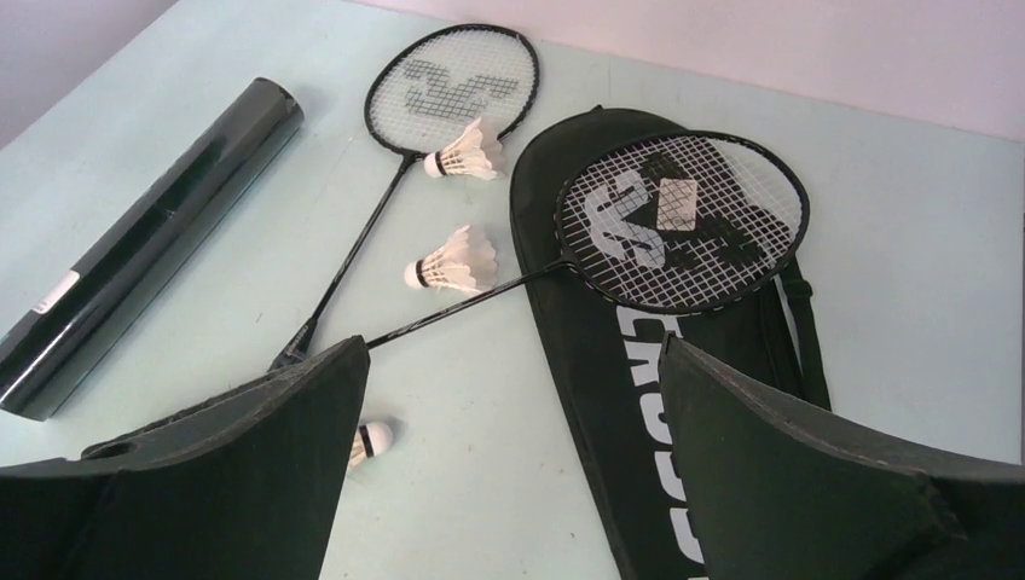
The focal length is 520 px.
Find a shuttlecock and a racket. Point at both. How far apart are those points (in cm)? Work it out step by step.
Shuttlecock: at (461, 266), depth ≈ 44.5 cm
Racket: at (461, 77), depth ≈ 63.5 cm
Offset in the image plane ≈ 24.0 cm
Depth offset = 63.5 − 44.5 = 19.0 cm
Distance = √(offset in the image plane² + depth offset²) = √(24.0² + 19.0²) = 30.6 cm
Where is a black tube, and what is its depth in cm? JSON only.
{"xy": [58, 341], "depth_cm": 44.6}
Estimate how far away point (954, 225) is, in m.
0.482
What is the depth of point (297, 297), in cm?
50.5
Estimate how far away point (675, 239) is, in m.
0.483
